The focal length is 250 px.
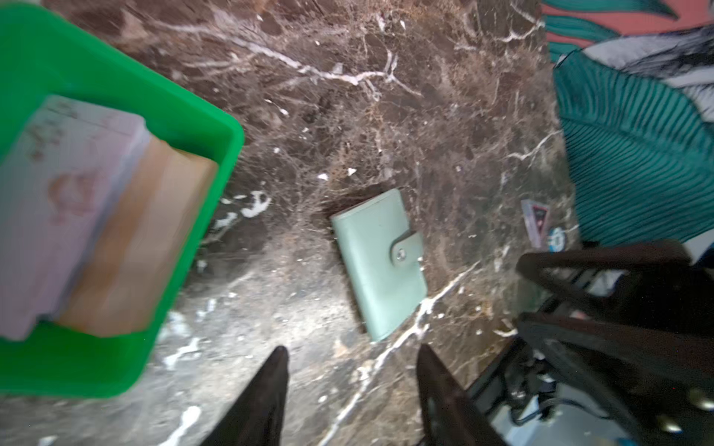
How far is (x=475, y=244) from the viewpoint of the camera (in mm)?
309

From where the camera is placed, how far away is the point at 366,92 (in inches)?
9.21

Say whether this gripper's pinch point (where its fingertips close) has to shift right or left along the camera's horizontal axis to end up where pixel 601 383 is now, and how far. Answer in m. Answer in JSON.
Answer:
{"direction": "right", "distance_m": 0.133}

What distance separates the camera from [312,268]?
19.9cm

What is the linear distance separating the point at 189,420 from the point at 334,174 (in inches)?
7.21

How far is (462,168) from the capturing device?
0.303 meters

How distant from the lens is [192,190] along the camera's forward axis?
13.0 cm

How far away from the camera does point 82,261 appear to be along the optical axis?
0.108 m

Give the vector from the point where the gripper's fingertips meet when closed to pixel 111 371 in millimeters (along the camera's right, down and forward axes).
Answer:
(-105, 14, 17)

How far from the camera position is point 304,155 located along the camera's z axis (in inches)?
7.85

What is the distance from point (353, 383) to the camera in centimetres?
21.3

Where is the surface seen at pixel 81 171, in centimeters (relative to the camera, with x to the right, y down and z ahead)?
(-12.1, -1.8, 11.2)

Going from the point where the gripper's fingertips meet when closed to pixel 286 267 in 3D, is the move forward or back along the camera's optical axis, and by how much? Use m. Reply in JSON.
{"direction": "forward", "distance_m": 0.095}

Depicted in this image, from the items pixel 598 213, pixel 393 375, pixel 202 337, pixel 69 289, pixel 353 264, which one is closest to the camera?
pixel 69 289

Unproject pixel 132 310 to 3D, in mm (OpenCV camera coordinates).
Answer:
(-102, 42, 117)

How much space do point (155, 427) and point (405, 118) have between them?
29.2cm

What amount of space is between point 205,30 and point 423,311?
0.287m

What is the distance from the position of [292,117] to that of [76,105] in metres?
0.118

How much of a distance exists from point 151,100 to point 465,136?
305mm

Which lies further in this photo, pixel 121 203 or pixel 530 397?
pixel 530 397

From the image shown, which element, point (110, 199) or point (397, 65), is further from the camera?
point (397, 65)

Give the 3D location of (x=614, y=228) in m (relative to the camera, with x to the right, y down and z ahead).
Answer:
(0.527, 0.025, 0.495)

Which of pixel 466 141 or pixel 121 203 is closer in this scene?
pixel 121 203

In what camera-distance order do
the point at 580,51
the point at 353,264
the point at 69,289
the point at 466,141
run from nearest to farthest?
the point at 69,289 → the point at 353,264 → the point at 466,141 → the point at 580,51

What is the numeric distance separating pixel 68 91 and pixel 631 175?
0.741 metres

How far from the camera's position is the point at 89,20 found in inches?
5.43

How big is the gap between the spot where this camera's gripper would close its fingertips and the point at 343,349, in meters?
0.128
